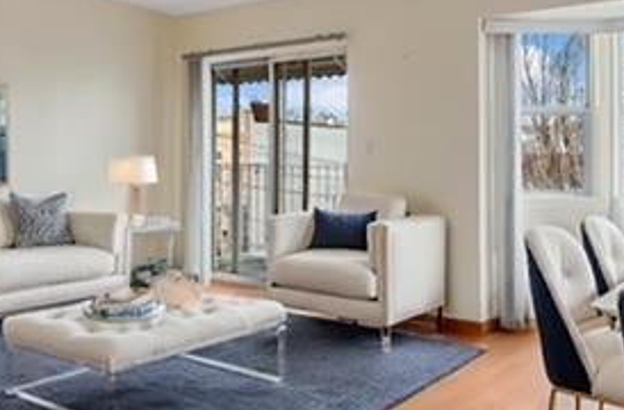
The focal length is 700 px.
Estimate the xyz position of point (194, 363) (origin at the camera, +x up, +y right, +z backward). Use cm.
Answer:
(-87, -64, -405)

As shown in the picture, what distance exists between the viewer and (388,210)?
195 inches

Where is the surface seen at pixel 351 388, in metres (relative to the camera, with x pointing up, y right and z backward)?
(-0.91, 0.21, -3.64)

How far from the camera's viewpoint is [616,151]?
4730mm

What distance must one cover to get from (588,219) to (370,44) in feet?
8.19

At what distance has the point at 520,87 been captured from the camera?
4717 millimetres

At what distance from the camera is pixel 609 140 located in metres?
4.75

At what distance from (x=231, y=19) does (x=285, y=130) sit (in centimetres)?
111

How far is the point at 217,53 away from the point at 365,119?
1.72 m

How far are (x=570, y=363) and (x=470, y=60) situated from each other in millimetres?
2743

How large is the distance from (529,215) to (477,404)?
1.94 m

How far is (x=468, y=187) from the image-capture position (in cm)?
476

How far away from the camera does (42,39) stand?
5665 mm

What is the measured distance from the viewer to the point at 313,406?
3397 millimetres

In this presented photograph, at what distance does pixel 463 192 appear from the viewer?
188 inches

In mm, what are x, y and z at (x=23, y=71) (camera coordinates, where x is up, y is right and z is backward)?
(1066, -2256, -5571)

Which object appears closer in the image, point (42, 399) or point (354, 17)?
point (42, 399)

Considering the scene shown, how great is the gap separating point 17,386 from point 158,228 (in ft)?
7.45

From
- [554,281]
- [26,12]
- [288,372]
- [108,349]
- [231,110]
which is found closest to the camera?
[554,281]

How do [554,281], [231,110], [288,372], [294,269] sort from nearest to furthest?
[554,281], [288,372], [294,269], [231,110]

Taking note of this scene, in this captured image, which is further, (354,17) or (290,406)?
(354,17)

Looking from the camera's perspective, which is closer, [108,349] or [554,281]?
[554,281]

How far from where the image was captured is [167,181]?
6659 millimetres
